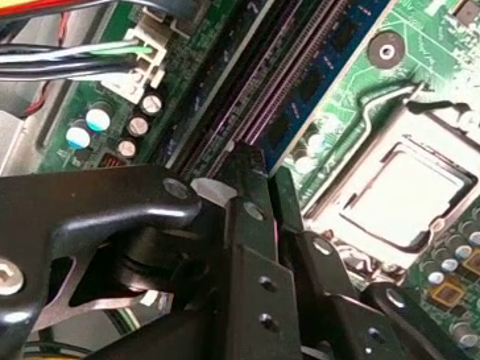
1. For a narrow frame that holds only half the photo, right or left, which half should go in so the part of the motherboard located at <416, 57> is included?
Right.
2. Would turning the camera right swing it toward or away from the motherboard located at <416, 57>?
Toward.
3. If the processor socket were knocked straight sideways toward the closer of the photo's left and right edges, which edge would it head for, right or left?
Right.
4. Which side should I shove the processor socket from, left or right, so it slides out of the frame across the more distant side edge?
Right.
